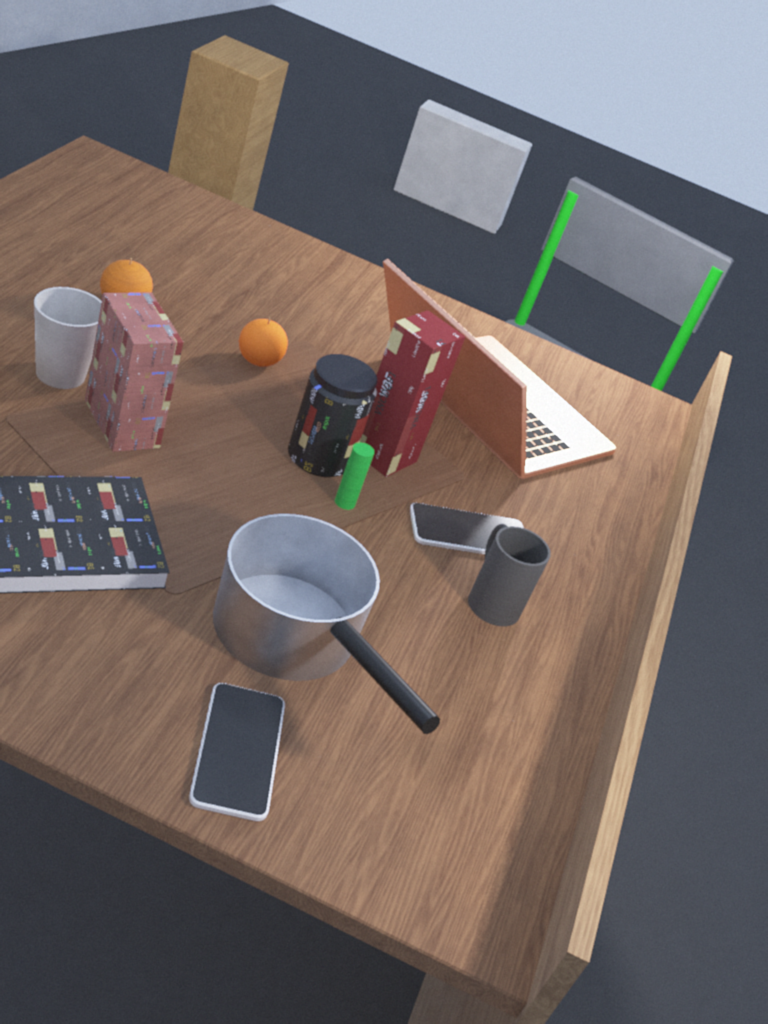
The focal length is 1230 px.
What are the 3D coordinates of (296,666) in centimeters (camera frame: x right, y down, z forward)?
(-9.4, 16.6, 132.0)

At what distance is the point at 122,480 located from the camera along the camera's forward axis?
1466mm

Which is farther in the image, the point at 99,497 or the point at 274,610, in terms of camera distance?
the point at 99,497

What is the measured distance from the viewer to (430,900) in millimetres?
1170

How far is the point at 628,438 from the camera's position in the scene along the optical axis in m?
1.937

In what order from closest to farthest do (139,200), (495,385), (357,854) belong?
1. (357,854)
2. (495,385)
3. (139,200)

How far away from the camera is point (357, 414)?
5.132ft

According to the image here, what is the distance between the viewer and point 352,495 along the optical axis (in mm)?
1574

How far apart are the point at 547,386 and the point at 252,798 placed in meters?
0.990

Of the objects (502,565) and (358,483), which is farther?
(358,483)

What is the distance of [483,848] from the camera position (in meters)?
1.236

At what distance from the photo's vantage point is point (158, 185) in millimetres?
2132

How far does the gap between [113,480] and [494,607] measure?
482 mm

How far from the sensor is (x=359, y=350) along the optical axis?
6.249 ft

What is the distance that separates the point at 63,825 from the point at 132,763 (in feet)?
3.436

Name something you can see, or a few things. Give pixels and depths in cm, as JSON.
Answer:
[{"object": "cup", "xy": [63, 341], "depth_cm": 155.5}, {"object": "phone", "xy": [238, 752], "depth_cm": 122.8}]

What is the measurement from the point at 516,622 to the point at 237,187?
2395mm

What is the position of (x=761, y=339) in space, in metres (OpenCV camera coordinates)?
(1.398, -0.639, 4.543)
